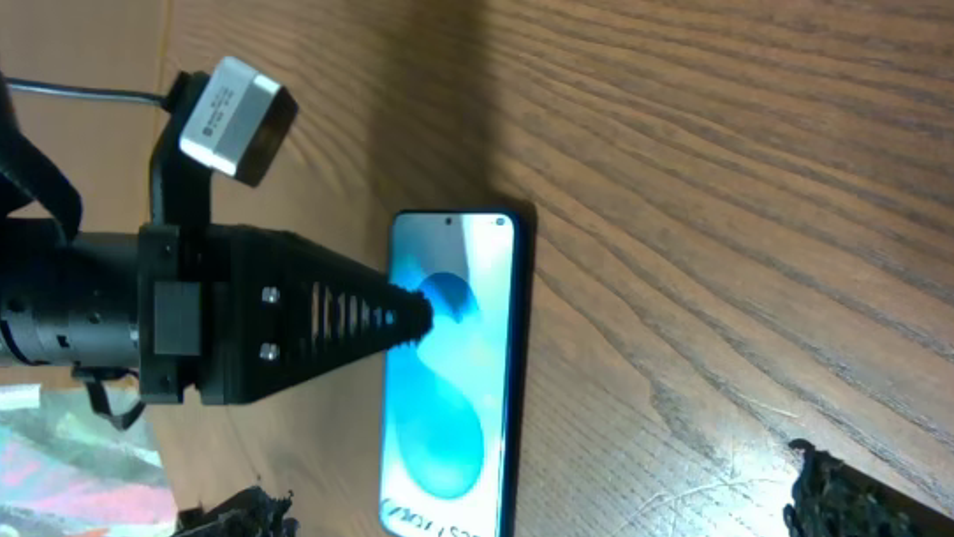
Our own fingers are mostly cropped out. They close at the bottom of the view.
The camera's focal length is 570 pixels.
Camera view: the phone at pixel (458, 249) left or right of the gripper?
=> Left
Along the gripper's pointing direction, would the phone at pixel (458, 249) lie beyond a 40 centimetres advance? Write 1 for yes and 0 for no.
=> 0
